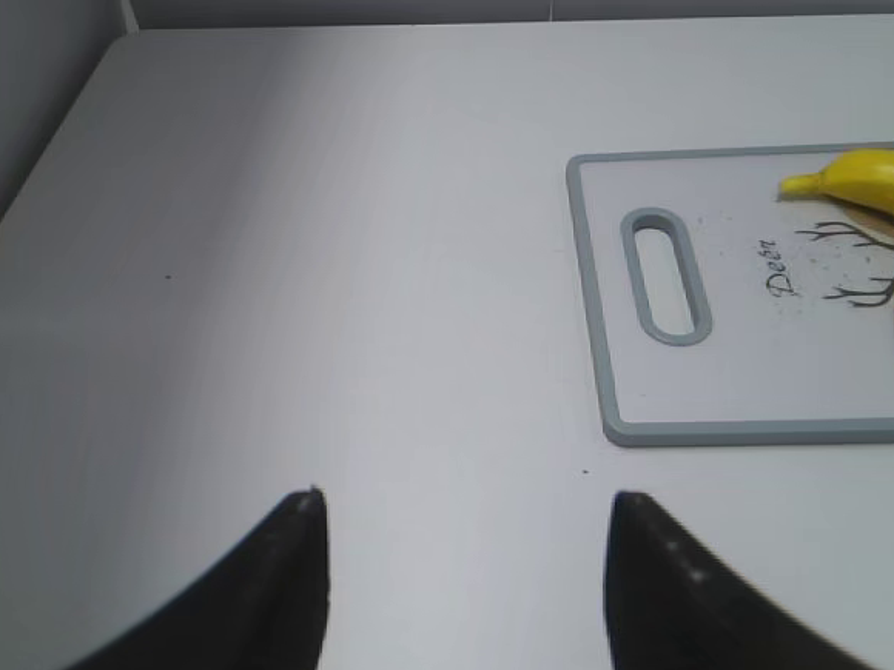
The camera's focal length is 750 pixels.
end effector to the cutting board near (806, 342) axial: 28.9 centimetres
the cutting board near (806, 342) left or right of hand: right
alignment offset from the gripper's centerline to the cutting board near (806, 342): right 18.9 centimetres, then down 7.0 centimetres
